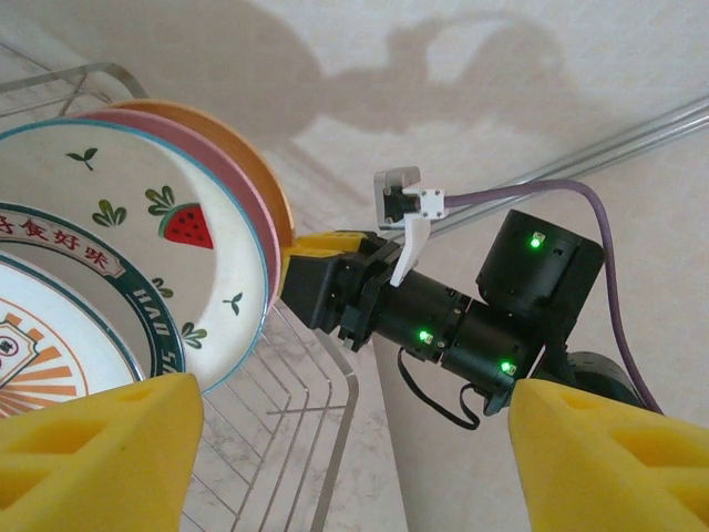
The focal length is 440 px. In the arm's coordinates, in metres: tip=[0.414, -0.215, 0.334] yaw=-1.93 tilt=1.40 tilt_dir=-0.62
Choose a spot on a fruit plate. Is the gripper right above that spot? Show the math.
Fruit plate: at (112, 180)
Going straight down, the gripper lands: left of the picture
Error right in the picture ≈ -0.025 m (as if seen from straight overhead; perspective puts the point's pixel right of the landing spot)
Error up in the picture ≈ 0.174 m
Picture right, in the arm's axes = (cos(yaw), sin(yaw)) = (cos(-1.93), sin(-1.93)) = (-0.352, -0.936)
Picture up, in the arm's axes = (-sin(yaw), cos(yaw)) = (0.936, -0.352)
Move = error right * picture right + error up * picture up = -0.025 * (-0.352, -0.936) + 0.174 * (0.936, -0.352) = (0.172, -0.038) m
Goal = tip + move = (0.414, -0.215) + (0.172, -0.038) = (0.586, -0.253) m
Distance to move = sqrt(0.172^2 + (-0.038)^2) = 0.176 m
Lined up (within 0.02 m)? 0.176 >= 0.02, so no
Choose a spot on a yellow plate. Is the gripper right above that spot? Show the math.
Yellow plate: at (185, 115)
Going straight down, the gripper lands: left of the picture
Error right in the picture ≈ -0.018 m (as if seen from straight overhead; perspective puts the point's pixel right of the landing spot)
Error up in the picture ≈ 0.226 m
Picture right, in the arm's axes = (cos(yaw), sin(yaw)) = (cos(-1.93), sin(-1.93)) = (-0.352, -0.936)
Picture up, in the arm's axes = (-sin(yaw), cos(yaw)) = (0.936, -0.352)
Move = error right * picture right + error up * picture up = -0.018 * (-0.352, -0.936) + 0.226 * (0.936, -0.352) = (0.218, -0.063) m
Goal = tip + move = (0.414, -0.215) + (0.218, -0.063) = (0.632, -0.278) m
Distance to move = sqrt(0.218^2 + (-0.063)^2) = 0.227 m
Lined up (within 0.02 m)? 0.227 >= 0.02, so no
